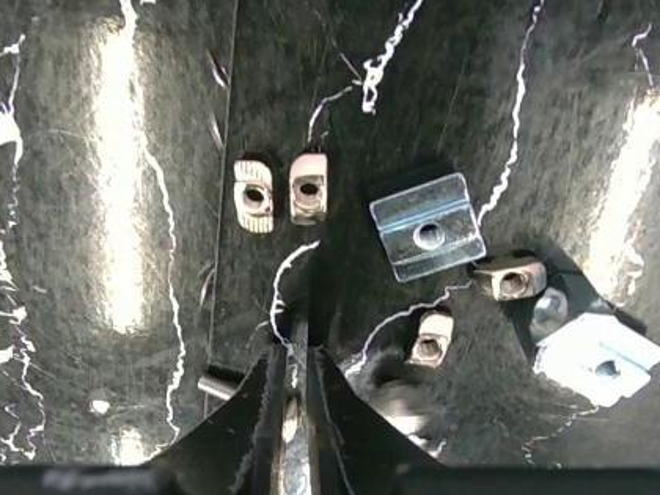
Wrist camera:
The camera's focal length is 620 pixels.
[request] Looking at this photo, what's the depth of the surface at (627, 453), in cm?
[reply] 15.9
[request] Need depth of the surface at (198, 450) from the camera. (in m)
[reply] 0.084
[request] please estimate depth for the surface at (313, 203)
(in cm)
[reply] 12.9
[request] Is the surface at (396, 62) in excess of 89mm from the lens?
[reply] Yes
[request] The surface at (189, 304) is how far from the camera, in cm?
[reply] 14.5
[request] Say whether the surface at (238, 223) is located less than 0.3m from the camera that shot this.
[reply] Yes
